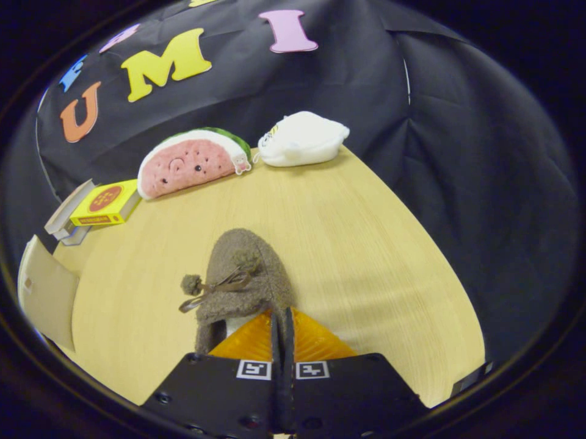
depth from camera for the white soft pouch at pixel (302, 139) 0.365 meters
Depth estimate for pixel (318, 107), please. 0.607 meters
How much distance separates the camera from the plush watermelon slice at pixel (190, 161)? 0.380 meters
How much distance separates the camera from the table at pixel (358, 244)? 0.249 meters
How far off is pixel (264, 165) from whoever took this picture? 0.475 meters
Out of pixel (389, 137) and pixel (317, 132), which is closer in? pixel (317, 132)
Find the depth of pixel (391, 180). 0.839 meters
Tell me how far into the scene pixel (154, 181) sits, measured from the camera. 0.385 meters
